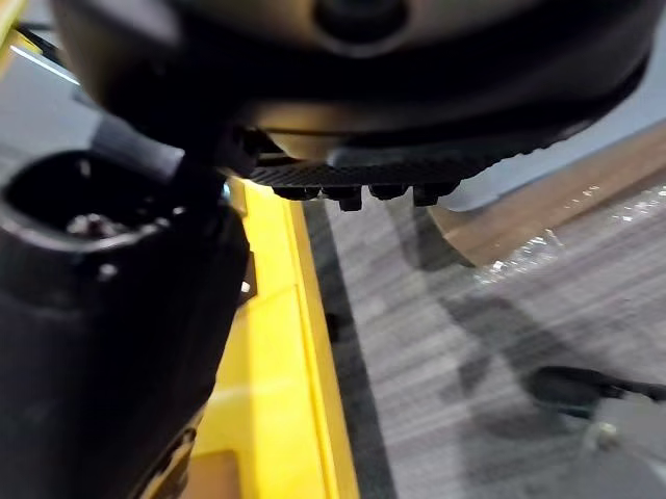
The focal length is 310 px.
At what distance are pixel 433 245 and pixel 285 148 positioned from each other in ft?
2.168

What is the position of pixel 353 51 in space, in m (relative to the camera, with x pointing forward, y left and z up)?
(0.045, -0.002, 0.030)

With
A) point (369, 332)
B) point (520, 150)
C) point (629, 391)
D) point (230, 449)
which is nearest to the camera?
point (520, 150)

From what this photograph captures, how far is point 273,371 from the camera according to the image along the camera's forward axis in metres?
0.576

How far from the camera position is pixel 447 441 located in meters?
0.573

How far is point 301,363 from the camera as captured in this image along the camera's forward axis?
547mm

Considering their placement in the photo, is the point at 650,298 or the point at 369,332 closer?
the point at 650,298

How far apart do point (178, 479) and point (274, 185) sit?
77 mm

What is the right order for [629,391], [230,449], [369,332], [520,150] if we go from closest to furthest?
[520,150]
[629,391]
[230,449]
[369,332]

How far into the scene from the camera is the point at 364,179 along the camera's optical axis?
79 millimetres

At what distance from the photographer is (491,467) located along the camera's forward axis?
530 mm

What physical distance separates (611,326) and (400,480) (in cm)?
45.4

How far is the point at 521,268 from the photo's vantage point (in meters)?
0.578

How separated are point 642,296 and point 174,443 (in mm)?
644

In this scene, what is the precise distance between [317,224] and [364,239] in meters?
0.172

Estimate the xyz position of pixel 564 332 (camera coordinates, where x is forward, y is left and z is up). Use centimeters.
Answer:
(52.0, -36.9, -12.5)

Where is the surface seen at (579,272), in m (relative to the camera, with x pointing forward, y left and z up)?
(0.528, -0.399, -0.027)

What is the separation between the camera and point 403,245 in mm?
730

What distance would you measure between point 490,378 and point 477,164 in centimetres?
59.3

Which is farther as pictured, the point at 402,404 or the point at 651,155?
the point at 402,404

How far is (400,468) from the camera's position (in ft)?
1.984

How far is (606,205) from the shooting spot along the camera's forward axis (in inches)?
21.07

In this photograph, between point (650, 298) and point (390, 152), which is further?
point (650, 298)
